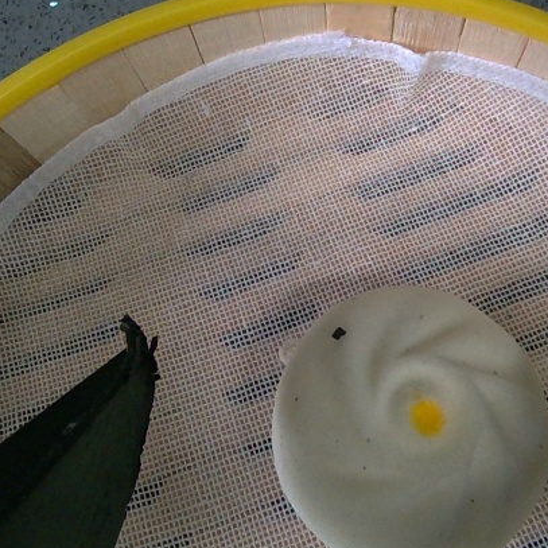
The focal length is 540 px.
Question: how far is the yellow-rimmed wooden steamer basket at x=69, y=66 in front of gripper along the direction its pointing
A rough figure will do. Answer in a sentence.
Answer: Counting only the direction the gripper points, the yellow-rimmed wooden steamer basket at x=69, y=66 is ahead of the jaw tips by 5 cm.

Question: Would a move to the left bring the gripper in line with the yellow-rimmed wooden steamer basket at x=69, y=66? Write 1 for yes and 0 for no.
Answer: 1

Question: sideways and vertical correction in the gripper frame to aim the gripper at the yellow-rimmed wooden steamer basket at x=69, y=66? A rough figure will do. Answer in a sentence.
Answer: In the gripper's own frame, pointing the fingers straight at the yellow-rimmed wooden steamer basket at x=69, y=66 calls for a shift of 7 cm to the left and 4 cm up.

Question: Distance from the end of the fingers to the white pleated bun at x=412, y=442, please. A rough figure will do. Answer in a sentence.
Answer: The gap from the gripper tips to the white pleated bun at x=412, y=442 is around 2 cm.

